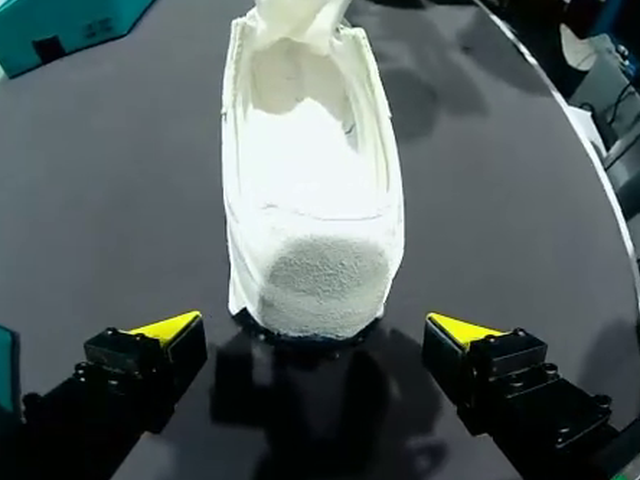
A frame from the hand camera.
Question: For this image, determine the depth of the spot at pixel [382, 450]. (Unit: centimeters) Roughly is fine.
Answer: 15 centimeters

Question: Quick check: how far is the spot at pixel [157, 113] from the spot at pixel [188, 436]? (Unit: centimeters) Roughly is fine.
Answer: 26 centimeters

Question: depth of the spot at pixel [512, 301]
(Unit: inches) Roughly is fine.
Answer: 8 inches

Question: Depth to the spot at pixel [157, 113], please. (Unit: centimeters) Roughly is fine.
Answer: 24 centimeters

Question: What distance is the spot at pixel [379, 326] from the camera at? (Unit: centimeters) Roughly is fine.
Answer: 18 centimeters

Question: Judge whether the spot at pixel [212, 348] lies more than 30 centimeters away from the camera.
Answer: Nope

